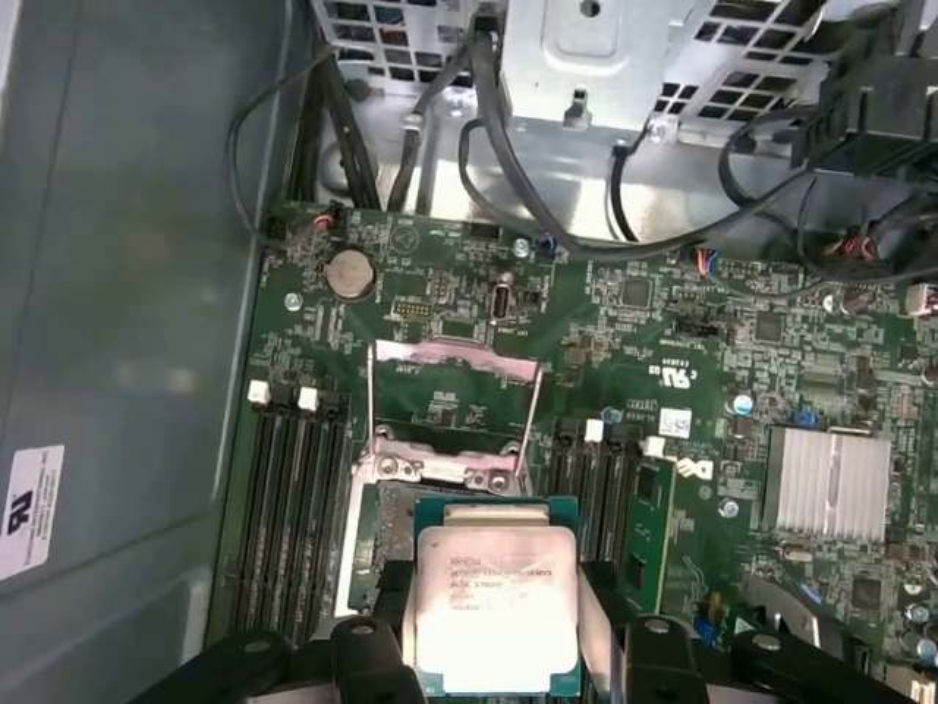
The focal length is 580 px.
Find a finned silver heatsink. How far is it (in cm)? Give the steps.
Position in the image: (828, 477)
Edges: (822, 536), (833, 432)
Size in the image = sqrt((833 - 822)**2 + (536 - 432)**2) = 105 px
True size ~ 4.2 cm
Distance from the camera = focal length * true size / size in the image = 580 * 4.2 / 105 = 23.2 cm
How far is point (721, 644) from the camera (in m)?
0.220
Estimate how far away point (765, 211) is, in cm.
24.2
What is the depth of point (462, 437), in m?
0.246
